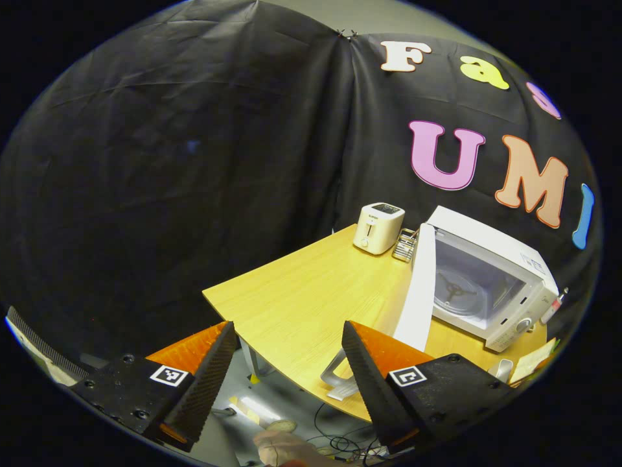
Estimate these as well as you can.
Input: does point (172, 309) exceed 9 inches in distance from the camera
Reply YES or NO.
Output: YES
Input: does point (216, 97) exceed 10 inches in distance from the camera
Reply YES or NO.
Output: YES
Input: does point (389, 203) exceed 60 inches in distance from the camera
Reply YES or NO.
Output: NO
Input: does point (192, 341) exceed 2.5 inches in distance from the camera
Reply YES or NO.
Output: YES
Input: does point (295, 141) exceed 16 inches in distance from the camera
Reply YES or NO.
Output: YES
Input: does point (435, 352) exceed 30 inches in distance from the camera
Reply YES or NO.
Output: NO
